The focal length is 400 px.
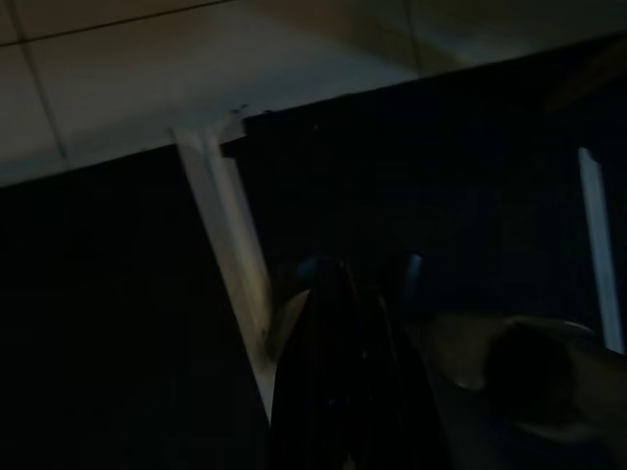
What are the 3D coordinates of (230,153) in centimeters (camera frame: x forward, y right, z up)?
(65.1, -13.7, 13.3)

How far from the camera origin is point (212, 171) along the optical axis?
0.649 meters

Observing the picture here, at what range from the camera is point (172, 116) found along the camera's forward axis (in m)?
0.628

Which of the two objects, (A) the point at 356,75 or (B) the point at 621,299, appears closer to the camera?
(A) the point at 356,75

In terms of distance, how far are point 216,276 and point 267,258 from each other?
91mm

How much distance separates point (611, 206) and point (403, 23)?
0.542m

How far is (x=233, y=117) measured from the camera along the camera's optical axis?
64.6 cm

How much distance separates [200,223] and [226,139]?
14.5 cm

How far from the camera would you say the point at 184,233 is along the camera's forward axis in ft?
2.130

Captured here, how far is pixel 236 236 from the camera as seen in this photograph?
2.192ft

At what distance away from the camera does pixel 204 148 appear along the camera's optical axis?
64.2 cm

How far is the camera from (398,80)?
2.265 feet

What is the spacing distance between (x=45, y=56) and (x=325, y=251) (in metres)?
0.528

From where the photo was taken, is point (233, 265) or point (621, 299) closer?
point (233, 265)

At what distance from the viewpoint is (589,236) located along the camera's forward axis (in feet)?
2.581

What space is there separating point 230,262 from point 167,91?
29.2cm

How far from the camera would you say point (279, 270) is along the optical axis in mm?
688

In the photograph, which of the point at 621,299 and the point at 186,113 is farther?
the point at 621,299

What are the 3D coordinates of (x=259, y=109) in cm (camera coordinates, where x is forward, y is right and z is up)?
(65.2, -9.1, 20.6)

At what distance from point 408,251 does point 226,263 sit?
0.323m

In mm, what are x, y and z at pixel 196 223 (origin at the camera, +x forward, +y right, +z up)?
(651, -193, 17)
